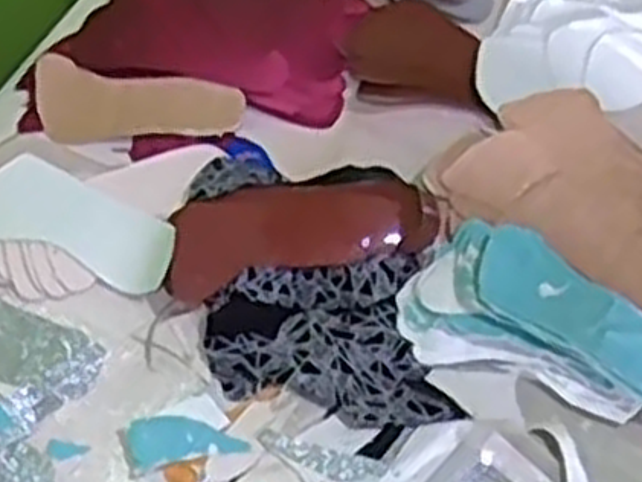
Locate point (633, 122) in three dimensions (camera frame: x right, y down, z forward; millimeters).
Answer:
(253, -96, 942)

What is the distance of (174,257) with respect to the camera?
797 mm

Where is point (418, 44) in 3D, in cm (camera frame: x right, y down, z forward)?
(8.0, -16.1, 94.0)

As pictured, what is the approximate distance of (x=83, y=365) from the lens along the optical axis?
2.524 ft

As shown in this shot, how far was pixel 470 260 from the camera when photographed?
0.81 meters

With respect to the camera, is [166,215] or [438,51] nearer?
[166,215]

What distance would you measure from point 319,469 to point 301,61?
34.3 cm

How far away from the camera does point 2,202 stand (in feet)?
2.66

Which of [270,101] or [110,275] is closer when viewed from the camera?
[110,275]

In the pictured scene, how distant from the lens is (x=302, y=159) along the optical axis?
90.5cm

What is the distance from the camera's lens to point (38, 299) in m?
0.79

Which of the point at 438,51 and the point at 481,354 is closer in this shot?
the point at 481,354

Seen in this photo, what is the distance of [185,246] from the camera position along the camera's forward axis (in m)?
0.80

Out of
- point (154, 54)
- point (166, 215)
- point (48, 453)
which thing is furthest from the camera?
point (154, 54)

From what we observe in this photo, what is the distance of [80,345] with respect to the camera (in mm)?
777

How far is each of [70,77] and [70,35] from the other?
5.1 centimetres

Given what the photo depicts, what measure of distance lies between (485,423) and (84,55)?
428 mm

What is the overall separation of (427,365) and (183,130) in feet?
0.87

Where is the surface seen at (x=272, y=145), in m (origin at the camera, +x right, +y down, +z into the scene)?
(-0.039, -0.076, 0.897)

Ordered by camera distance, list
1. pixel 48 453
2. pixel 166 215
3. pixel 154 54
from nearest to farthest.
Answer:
pixel 48 453 → pixel 166 215 → pixel 154 54

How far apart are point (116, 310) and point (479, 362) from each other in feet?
0.85

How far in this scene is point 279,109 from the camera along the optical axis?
0.90 meters
